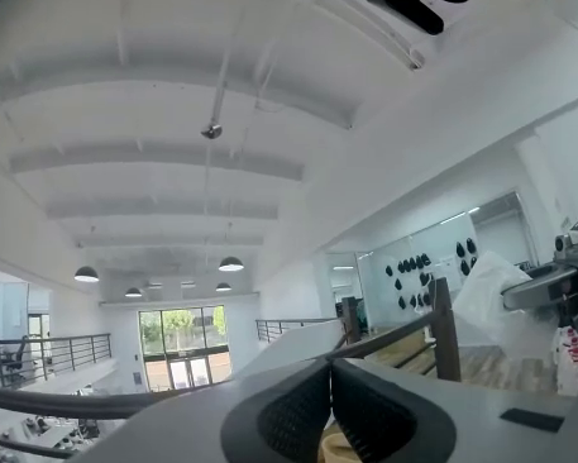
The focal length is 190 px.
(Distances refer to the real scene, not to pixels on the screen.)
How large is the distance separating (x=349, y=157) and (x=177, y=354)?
7.881 metres

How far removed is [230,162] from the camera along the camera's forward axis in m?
3.212

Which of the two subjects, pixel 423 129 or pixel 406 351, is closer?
pixel 423 129

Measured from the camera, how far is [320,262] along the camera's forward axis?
3.676 meters

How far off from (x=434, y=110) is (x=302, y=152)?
2142mm

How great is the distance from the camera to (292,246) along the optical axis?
3.915 metres

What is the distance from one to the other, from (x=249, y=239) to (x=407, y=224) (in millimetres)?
4325

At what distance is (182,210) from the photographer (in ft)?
13.280

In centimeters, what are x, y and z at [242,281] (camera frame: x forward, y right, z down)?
(686.8, -175.2, 178.7)

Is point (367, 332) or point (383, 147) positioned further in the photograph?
point (367, 332)

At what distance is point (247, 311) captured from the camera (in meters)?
6.694

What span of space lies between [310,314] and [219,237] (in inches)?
135.04

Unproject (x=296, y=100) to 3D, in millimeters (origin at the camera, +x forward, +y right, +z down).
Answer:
(2182, 40, -1602)

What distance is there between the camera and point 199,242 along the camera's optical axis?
5.212 meters

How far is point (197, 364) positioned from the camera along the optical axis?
580.1 centimetres

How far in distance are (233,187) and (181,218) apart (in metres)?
1.550

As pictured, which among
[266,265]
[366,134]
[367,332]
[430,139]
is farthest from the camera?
[266,265]

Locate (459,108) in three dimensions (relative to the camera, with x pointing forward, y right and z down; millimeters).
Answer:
(1131, 1366, -1150)

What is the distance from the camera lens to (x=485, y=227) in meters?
2.559

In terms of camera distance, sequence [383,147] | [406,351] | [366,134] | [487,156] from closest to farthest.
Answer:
[487,156] → [383,147] → [366,134] → [406,351]

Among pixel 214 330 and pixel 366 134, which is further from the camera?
pixel 214 330

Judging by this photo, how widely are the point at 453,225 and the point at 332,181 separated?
7.387 feet

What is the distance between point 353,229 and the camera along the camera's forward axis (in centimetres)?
242.5
